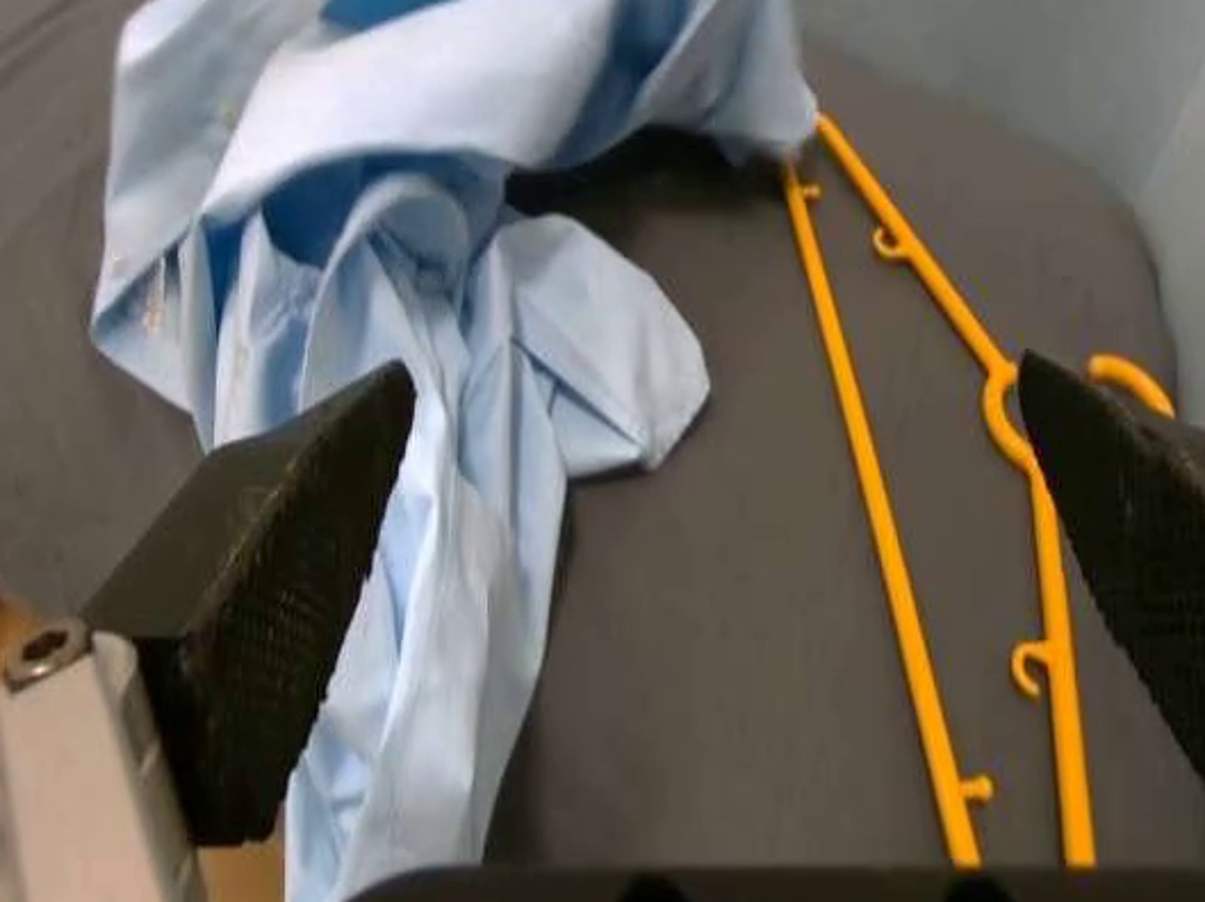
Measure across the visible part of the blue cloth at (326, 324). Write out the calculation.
Real span: about 32.1 cm
Edges: (106, 238), (661, 457)
Span in pixels = sqrt((661 - 106)^2 + (457 - 238)^2) = 597 px
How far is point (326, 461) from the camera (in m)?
0.095
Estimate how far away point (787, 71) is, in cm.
46.2
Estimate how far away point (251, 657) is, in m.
0.078
